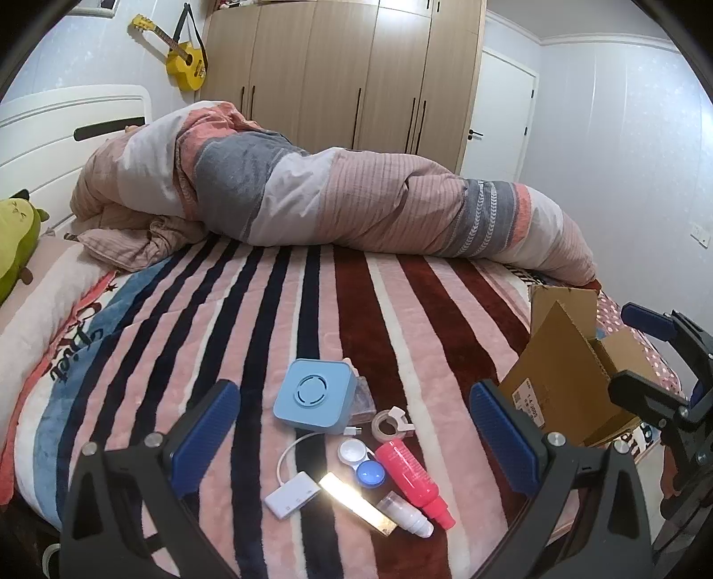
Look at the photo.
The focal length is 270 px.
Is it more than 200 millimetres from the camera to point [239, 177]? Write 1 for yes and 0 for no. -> 1
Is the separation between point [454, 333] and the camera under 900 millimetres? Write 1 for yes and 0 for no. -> 1
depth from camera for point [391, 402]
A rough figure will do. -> Around 322 millimetres.
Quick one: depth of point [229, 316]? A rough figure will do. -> Around 421 millimetres.
